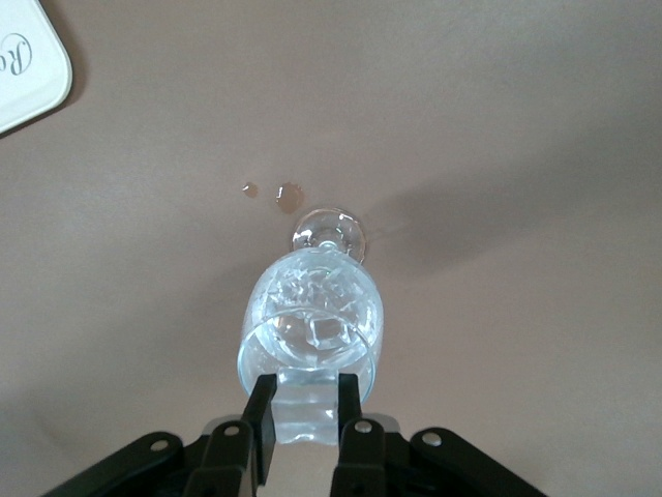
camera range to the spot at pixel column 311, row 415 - 0.143 m
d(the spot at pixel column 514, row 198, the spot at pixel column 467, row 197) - 0.041 m
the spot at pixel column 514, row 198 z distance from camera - 0.348 m
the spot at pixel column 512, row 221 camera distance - 0.355 m
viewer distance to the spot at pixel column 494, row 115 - 0.328 m
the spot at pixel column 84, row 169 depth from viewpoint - 0.356 m
